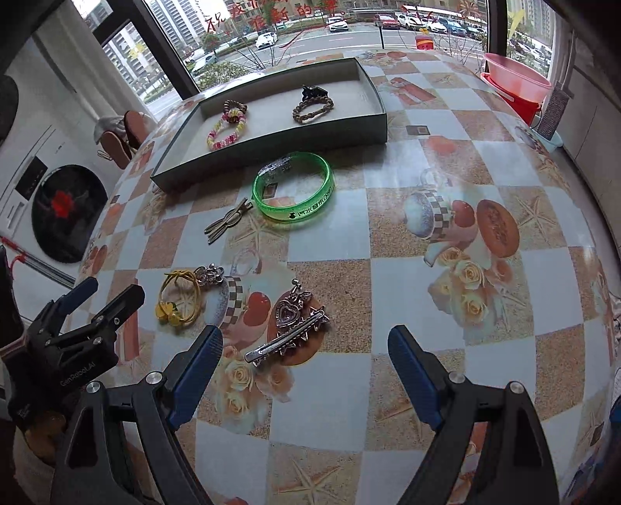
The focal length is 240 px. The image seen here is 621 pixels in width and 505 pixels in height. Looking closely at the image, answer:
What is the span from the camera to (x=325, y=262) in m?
0.174

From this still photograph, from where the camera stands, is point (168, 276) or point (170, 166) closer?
point (168, 276)

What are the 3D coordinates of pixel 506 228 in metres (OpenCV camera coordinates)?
(0.161, -0.030, 0.137)

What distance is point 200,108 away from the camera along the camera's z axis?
340 mm

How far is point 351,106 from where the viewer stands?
250 mm

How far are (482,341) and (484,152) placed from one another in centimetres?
18.4

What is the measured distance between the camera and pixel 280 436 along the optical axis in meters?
0.129

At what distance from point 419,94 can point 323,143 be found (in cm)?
17.8

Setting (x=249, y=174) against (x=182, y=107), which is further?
(x=182, y=107)

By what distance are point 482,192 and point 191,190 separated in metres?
0.313

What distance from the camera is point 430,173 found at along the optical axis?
17.9cm

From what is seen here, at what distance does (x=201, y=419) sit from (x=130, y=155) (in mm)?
1234

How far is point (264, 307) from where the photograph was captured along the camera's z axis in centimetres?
17.3

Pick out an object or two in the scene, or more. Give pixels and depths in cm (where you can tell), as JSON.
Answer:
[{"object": "heart brooch", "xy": [289, 310], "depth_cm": 16.1}, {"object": "silver hair clip", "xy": [287, 338], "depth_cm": 15.0}, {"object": "green bangle", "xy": [294, 190]}, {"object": "bronze hairpin", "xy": [229, 219], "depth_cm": 21.9}, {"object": "pink-and-yellow beaded bracelet", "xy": [227, 129]}, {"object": "small coiled band", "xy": [232, 106]}]

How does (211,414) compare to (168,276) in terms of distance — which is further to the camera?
(168,276)

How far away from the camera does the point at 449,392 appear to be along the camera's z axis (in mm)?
63

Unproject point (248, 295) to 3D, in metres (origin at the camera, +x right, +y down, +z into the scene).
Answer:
(-0.043, 0.023, 0.181)

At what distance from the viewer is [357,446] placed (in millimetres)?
115
